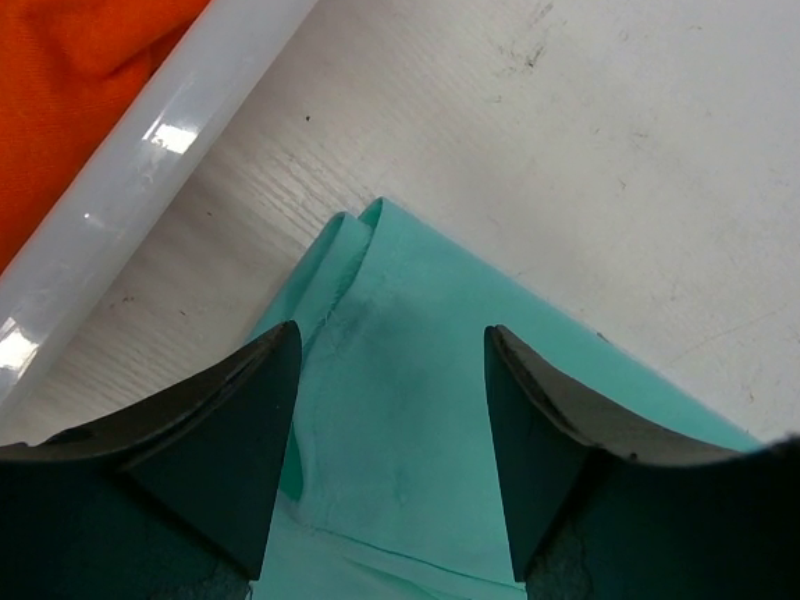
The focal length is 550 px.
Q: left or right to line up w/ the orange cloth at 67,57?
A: left
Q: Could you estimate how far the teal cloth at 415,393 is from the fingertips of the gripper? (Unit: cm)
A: 7.0 cm
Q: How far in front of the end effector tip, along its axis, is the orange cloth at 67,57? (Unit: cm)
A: 1.7 cm
